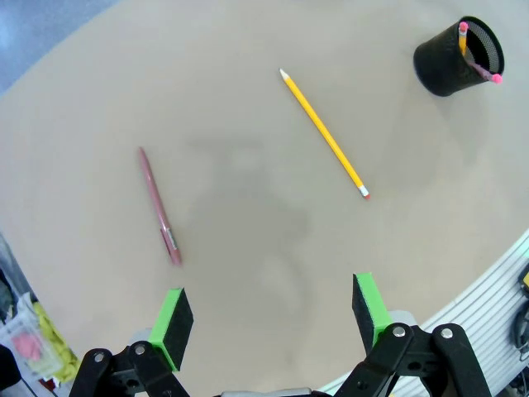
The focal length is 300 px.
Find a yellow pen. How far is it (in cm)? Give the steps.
Position in the image: (289, 82)
Edges: (281, 69), (369, 198)
Size in pixels = √((369 - 281)² + (198 - 69)²) = 156 px
Physical size ≈ 18.7 cm
Distance from the camera = focal length · physical size / size in pixels = 300 · 18.7 / 156 = 36.0 cm
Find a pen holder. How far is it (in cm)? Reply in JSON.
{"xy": [443, 70], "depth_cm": 29.2}
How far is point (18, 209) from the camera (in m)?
0.321
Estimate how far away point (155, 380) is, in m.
0.077
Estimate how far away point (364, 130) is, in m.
0.346
